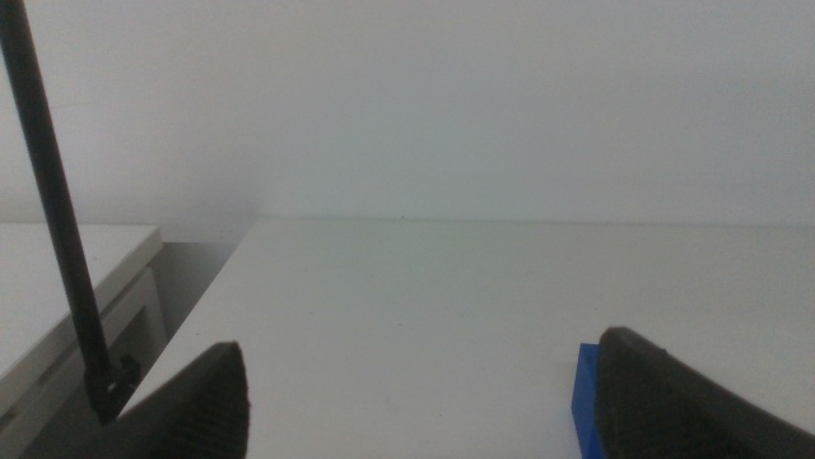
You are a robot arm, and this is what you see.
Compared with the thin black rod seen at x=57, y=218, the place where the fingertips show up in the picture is lower.
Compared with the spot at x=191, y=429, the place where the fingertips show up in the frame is higher.
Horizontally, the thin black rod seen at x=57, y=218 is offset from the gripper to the left.
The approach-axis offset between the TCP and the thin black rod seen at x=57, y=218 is 29.5 cm.
